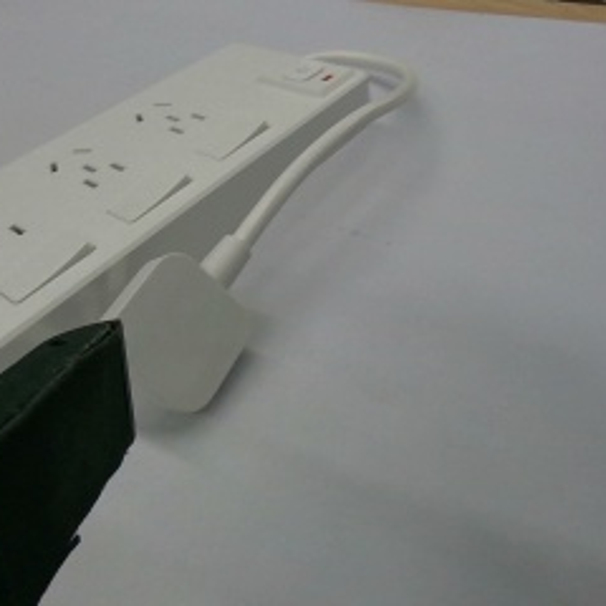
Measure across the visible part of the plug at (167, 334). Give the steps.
Real size ≈ 3.7 cm
Opposite edges: (122, 293), (221, 383)
Apparent size = √((221 - 122)² + (383 - 293)²) = 134 px
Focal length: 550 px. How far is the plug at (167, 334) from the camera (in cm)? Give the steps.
Depth = focal length × real size / apparent size = 550 × 3.7 / 134 = 15.2 cm
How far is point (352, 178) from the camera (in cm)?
23.7
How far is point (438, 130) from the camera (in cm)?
26.0
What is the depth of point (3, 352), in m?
0.152
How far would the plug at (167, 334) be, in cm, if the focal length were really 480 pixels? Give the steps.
Depth = focal length × real size / apparent size = 480 × 3.7 / 134 = 13.3 cm
